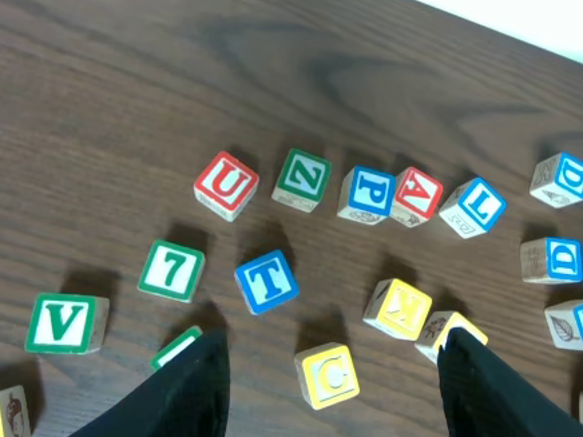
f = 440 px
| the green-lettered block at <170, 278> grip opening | 3.1cm. |
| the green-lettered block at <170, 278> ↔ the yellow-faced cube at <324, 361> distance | 10.2cm. |
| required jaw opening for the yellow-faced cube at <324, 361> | 3.3cm. |
